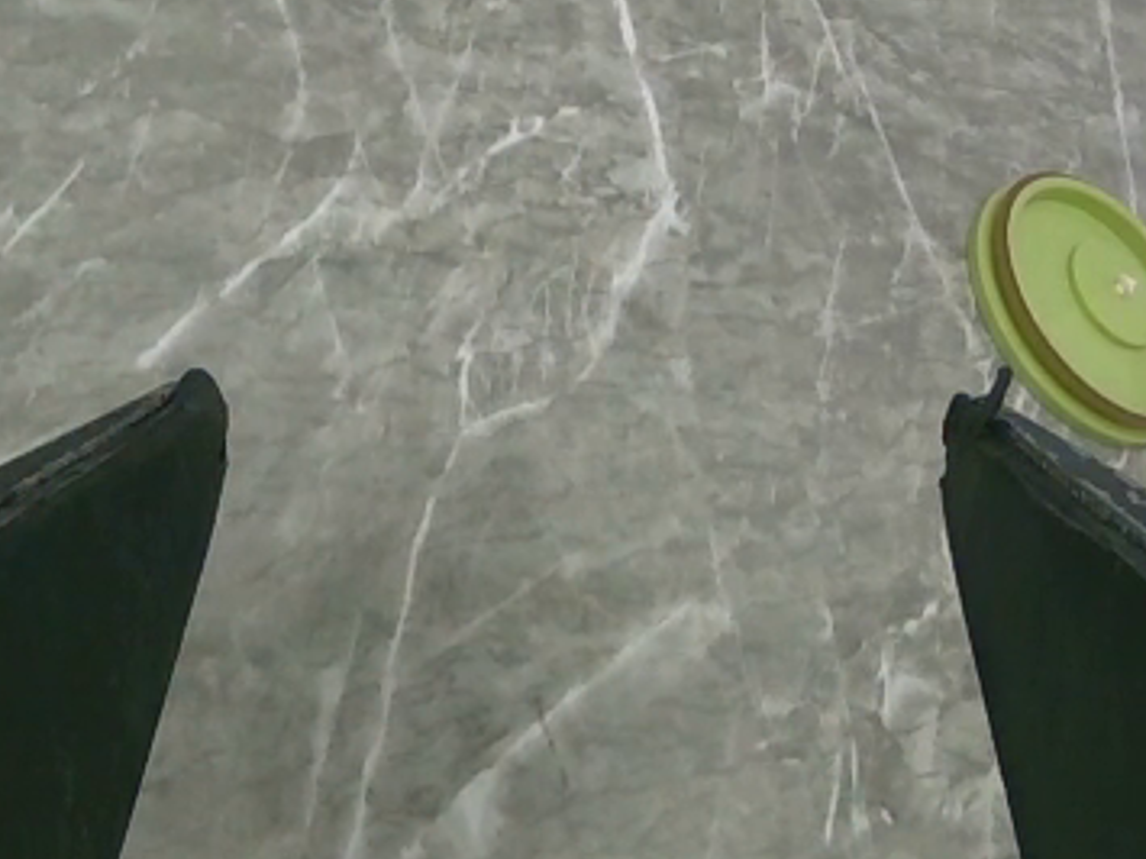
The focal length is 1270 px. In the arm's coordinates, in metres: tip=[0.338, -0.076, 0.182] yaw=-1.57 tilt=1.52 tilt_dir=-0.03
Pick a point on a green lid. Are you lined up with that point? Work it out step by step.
Green lid: pixel (1089, 305)
Spot straight below the gripper: (218, 748)
Error right in the image ≈ 0.287 m
Error up in the image ≈ 0.201 m
Image right, in the arm's axes = (cos(yaw), sin(yaw)) = (cos(-1.57), sin(-1.57)) = (0.001, -1.000)
Image up, in the arm's axes = (-sin(yaw), cos(yaw)) = (1.000, 0.001)
Move = error right × image right + error up × image up = 0.287 × (0.001, -1.000) + 0.201 × (1.000, 0.001) = (0.201, -0.287) m
Target = tip + move = (0.338, -0.076) + (0.201, -0.287) = (0.539, -0.363) m
Distance to move = √(0.201² + (-0.287)²) = 0.350 m
Lined up (within 0.02 m)? 0.350 ≥ 0.02, so no
